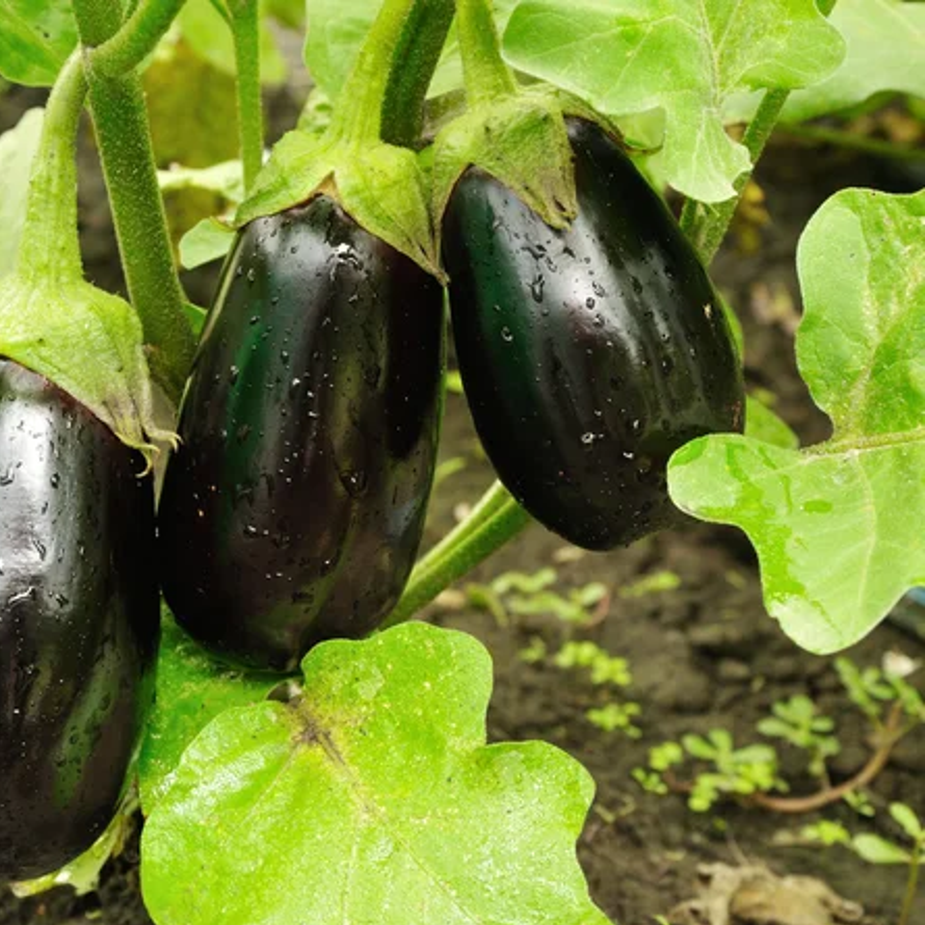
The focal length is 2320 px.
Quick check: width of the plant stem at x=55, y=186? Answer: I'd estimate 1.4 centimetres.
What would a ruler say the plant stem at x=55, y=186 is, lengthwise? Answer: My estimate is 6.9 centimetres.
how far away is the eggplant at x=5, y=626 from the green calyx at x=63, y=296 Answer: approx 10.3 centimetres
